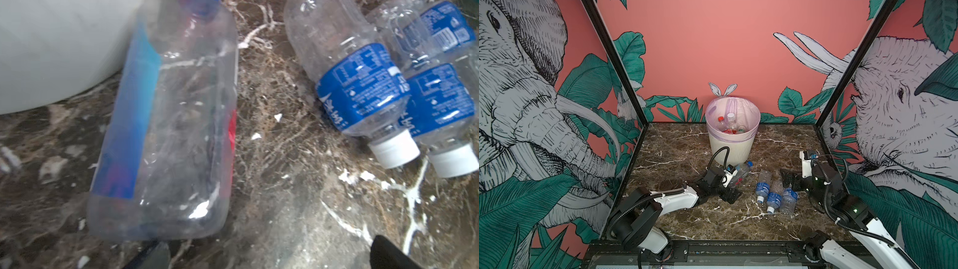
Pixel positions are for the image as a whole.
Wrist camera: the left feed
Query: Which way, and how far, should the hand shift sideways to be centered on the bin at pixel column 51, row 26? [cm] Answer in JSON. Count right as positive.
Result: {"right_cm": -10.8}
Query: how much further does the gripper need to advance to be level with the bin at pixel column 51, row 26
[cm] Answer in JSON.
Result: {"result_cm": 5.4}
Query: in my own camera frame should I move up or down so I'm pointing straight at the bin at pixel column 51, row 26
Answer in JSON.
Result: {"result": "up"}
